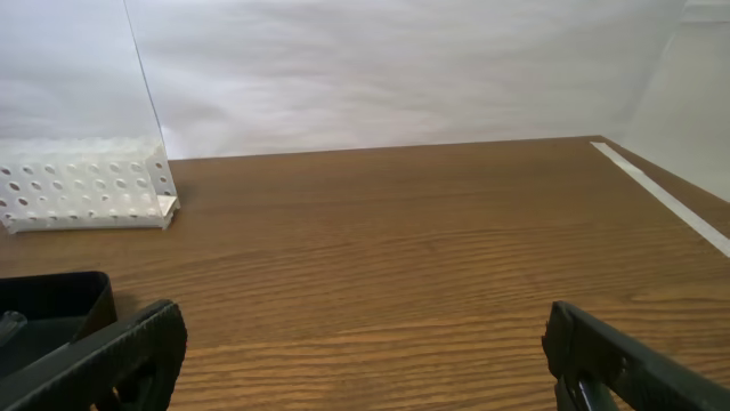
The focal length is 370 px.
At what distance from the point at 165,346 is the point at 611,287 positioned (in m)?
0.400

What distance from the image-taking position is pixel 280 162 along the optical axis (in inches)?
23.36

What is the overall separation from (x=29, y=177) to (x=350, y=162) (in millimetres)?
394

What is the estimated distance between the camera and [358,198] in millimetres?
502

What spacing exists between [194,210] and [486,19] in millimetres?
503

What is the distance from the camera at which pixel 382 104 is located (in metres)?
0.609

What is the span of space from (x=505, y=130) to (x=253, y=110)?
437 mm

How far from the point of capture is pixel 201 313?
0.329 m

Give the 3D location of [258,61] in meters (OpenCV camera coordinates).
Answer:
(-0.157, -0.218, 0.545)

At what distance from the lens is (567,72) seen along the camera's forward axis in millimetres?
629

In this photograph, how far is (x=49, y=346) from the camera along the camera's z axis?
0.294 meters

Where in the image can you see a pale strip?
(664, 196)

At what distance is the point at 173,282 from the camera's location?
362 mm

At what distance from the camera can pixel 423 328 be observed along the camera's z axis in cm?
31.8

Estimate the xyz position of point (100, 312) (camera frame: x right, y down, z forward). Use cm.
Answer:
(-20.0, 7.8, 28.0)

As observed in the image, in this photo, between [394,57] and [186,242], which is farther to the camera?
[394,57]

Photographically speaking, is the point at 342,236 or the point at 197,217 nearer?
the point at 342,236

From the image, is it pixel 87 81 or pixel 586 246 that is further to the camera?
pixel 87 81

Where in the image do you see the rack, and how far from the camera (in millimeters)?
(83, 184), 409 millimeters
